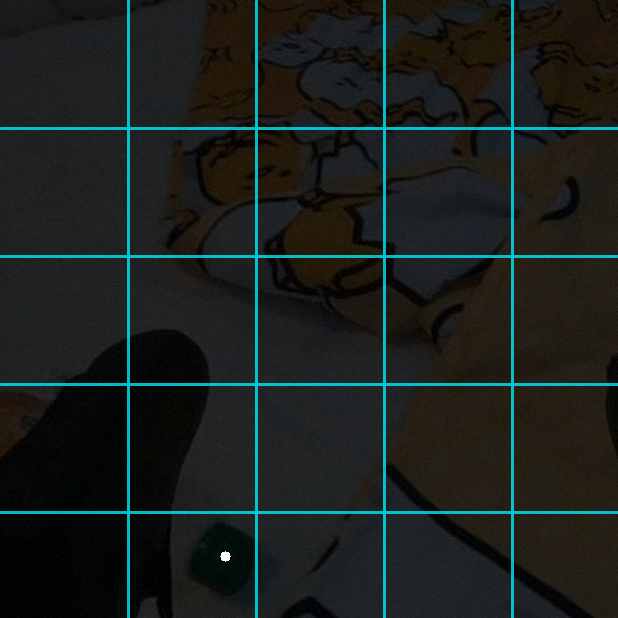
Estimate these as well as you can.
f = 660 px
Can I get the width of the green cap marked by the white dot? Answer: ~29 millimetres
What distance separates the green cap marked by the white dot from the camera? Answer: ~295 millimetres
